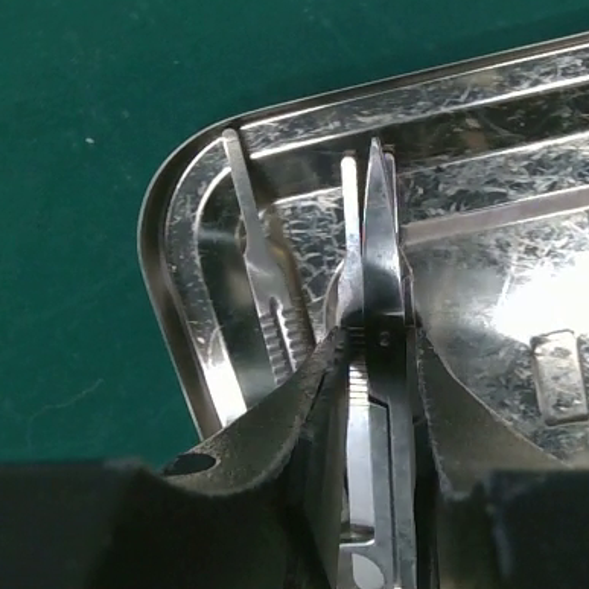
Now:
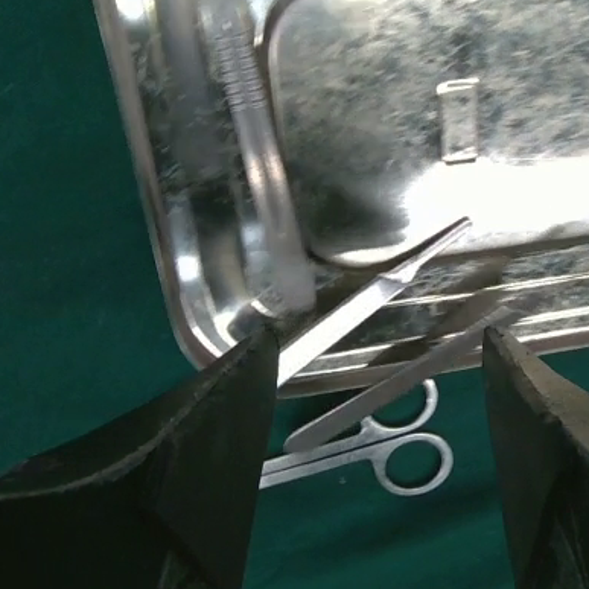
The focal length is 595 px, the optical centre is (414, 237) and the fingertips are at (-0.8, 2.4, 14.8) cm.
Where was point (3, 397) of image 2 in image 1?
out of view
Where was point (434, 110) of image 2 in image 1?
[528, 367]
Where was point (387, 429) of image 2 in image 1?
out of view
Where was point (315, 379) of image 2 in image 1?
out of view
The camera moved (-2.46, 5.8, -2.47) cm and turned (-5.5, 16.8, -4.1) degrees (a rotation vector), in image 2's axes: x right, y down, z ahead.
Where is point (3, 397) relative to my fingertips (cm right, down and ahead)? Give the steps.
Same point in image 1: out of view, so can't triangulate
Depth by eye ≈ 18.6 cm
Right of the camera ≈ -13.0 cm
Down from the camera ≈ 5.1 cm
Offset = (right, down, depth) - fingertips = (-13.0, 5.1, 18.6) - (-0.8, 2.4, 14.8) = (-12.2, 2.7, 3.8) cm
Would closing now pinch that exact spot? no
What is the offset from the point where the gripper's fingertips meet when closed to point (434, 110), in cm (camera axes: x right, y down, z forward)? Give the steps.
Same point in image 1: (528, 367)
Lens distortion: small
Without the rotation = (528, 367) rotated by (5.5, -16.8, 4.1) degrees = (344, 308)
Disparity in y = 308 - 110 = 198 px
Pixels from centre = 308 - 237 = 71 px
Depth = (focal length * move down - pixels from centre * move ahead) / disparity = (595 * 5.8 - 71 * (-2.47)) / 198 = (3451 - (-175.37)) / 198 = 3626.37 / 198 = 18.3 cm
Right of the camera = (x - centre x) * depth / focal length = (434 - 414) * 18.3 / 595 = 0.6 cm
Down from the camera = (y - centre y) * depth / focal length = (110 - 237) * 18.3 / 595 = -3.9 cm
Offset = (right, down, depth) - fingertips = (0.6, -3.9, 18.3) - (-0.8, 2.4, 14.8) = (1.4, -6.3, 3.5) cm
Would closing now pinch that exact spot? no
